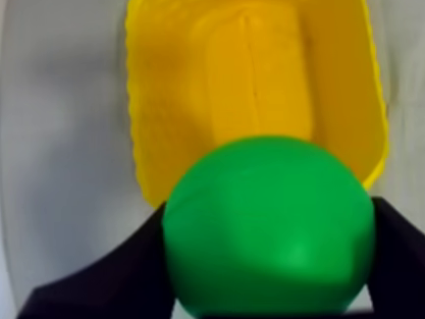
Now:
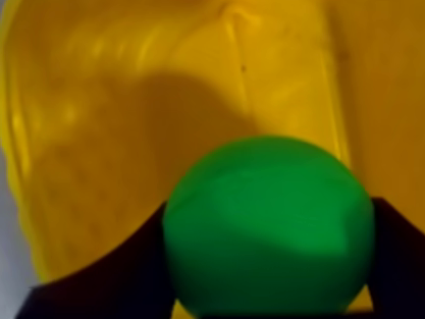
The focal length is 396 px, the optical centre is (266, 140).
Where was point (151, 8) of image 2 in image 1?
[200, 8]
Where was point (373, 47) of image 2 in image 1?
[321, 32]
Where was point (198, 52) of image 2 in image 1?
[224, 37]
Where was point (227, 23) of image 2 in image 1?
[241, 21]
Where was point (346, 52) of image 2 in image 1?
[309, 39]
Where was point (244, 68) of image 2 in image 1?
[249, 47]
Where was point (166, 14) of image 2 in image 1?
[207, 14]
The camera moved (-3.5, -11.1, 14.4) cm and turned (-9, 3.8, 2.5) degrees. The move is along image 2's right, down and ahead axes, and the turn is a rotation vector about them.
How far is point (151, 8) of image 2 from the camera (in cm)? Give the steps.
In image 1: (200, 8)
Lens distortion: too large to triangulate
Depth ≈ 19.0 cm
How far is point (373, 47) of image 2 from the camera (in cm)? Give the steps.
In image 1: (321, 32)
Lens distortion: too large to triangulate
Depth ≈ 20.3 cm
